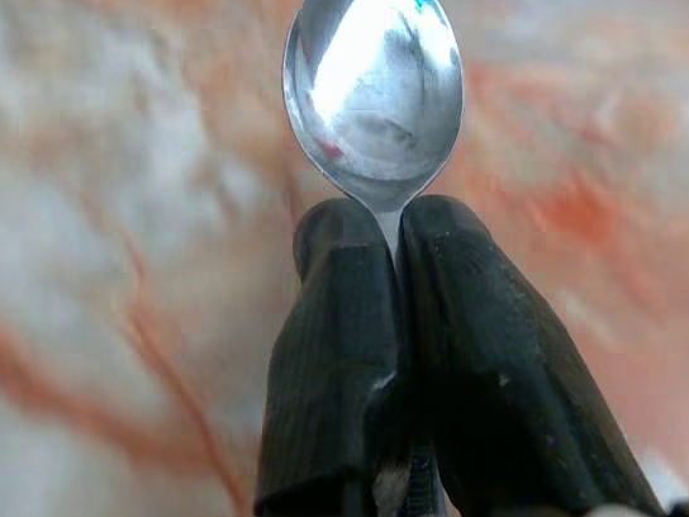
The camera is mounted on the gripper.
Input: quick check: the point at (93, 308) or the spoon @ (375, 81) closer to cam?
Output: The spoon @ (375, 81) is in front.
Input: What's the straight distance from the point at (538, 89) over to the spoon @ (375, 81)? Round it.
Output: Close to 13 cm.
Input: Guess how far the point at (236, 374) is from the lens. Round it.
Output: It's about 12 cm away.
